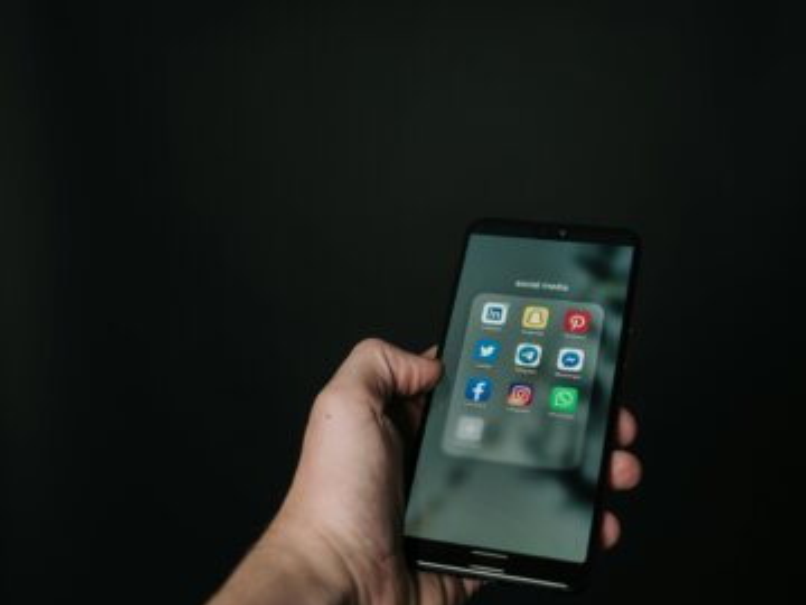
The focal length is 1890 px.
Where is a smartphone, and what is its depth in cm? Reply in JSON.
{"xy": [525, 404], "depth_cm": 79.5}
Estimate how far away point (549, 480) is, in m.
0.78
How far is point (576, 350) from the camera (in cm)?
79.7
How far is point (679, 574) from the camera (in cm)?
99.9
